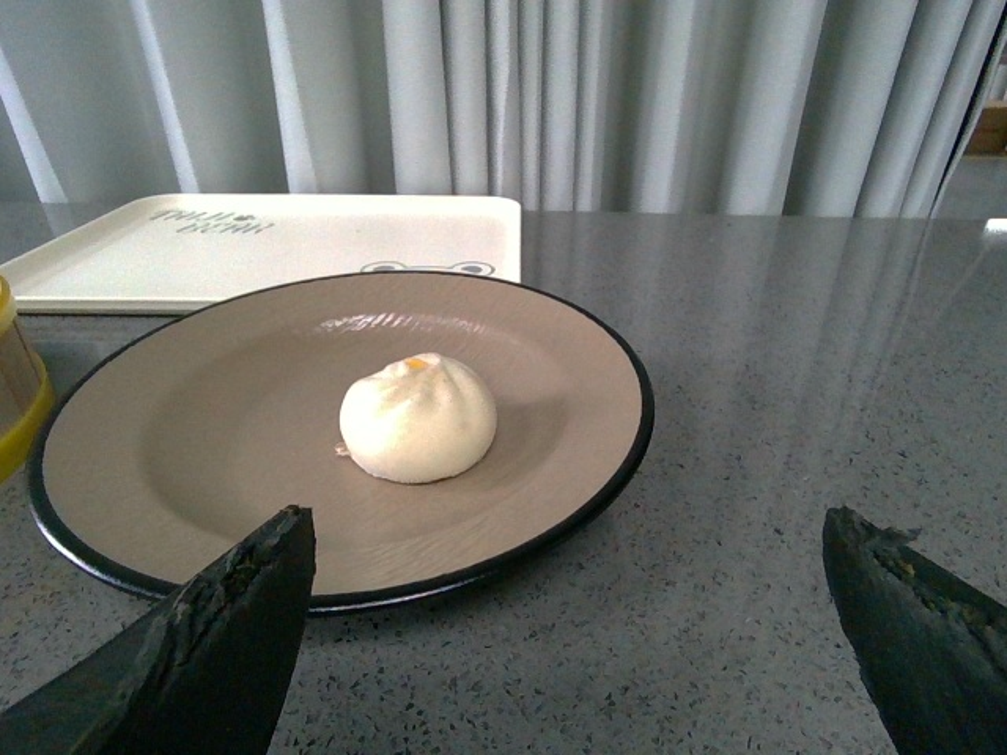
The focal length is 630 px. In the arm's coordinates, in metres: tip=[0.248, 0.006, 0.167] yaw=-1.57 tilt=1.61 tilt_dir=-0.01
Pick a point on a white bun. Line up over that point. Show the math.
White bun: pixel (419, 419)
Spot straight below the gripper: below the picture
Offset right in the picture ≈ -0.039 m
Offset up in the picture ≈ 0.117 m
Picture right, in the arm's axes = (cos(yaw), sin(yaw)) = (cos(-1.57), sin(-1.57)) = (0.001, -1.000)
Picture up, in the arm's axes = (-sin(yaw), cos(yaw)) = (1.000, 0.001)
Move = offset right × picture right + offset up × picture up = -0.039 × (0.001, -1.000) + 0.117 × (1.000, 0.001) = (0.117, 0.039) m
Target = tip + move = (0.248, 0.006) + (0.117, 0.039) = (0.365, 0.045) m
Distance to move = √(0.117² + 0.039²) = 0.123 m
Lined up before moving (within 0.02 m)? 0.123 ≥ 0.02, so no
